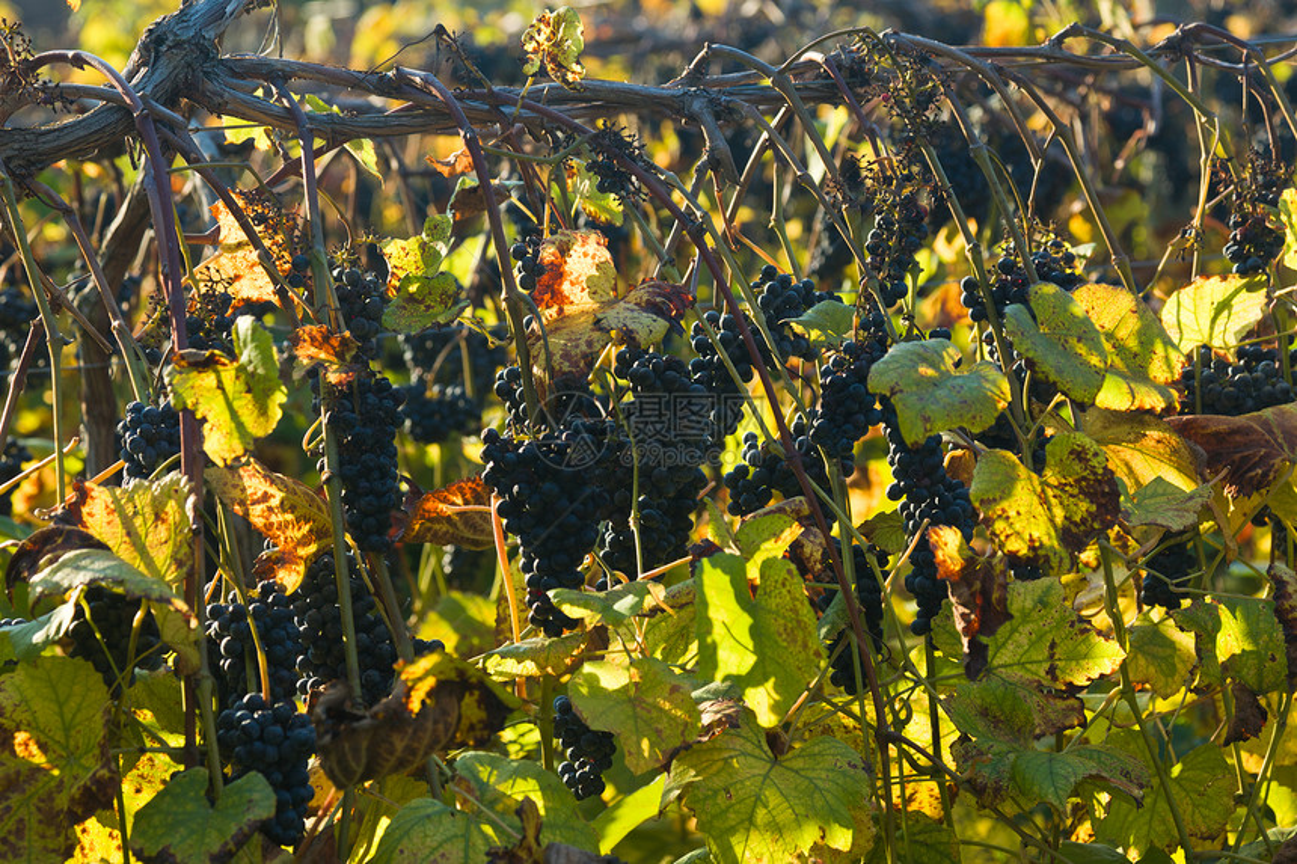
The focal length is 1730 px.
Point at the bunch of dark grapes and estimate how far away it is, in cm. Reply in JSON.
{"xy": [923, 508], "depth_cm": 118.7}
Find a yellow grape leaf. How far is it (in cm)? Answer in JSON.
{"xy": [231, 391], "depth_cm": 101.7}
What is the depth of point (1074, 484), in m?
1.094
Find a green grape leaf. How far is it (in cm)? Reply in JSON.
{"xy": [1039, 640], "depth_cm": 116.0}
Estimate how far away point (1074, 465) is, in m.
1.093
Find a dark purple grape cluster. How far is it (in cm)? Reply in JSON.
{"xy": [552, 507], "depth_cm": 115.6}
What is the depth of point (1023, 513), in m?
1.089
